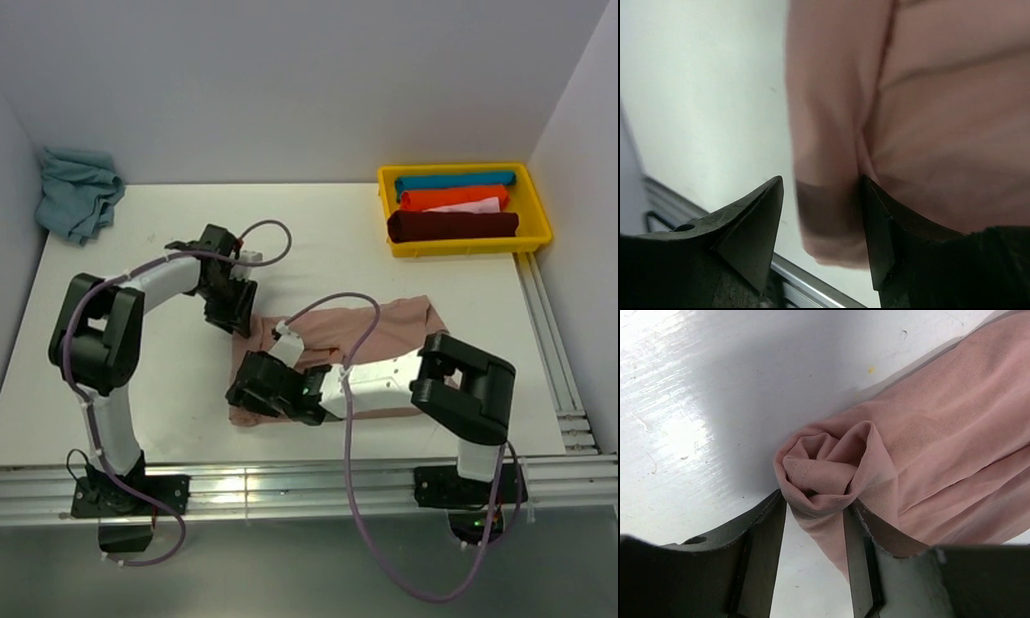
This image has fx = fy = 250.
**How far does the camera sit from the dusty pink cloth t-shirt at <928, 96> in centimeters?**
11

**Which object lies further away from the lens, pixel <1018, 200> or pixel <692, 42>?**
pixel <692, 42>

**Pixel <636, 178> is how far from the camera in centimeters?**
49

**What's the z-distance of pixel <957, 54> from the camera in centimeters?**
10

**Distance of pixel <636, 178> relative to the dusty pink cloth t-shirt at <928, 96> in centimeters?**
57

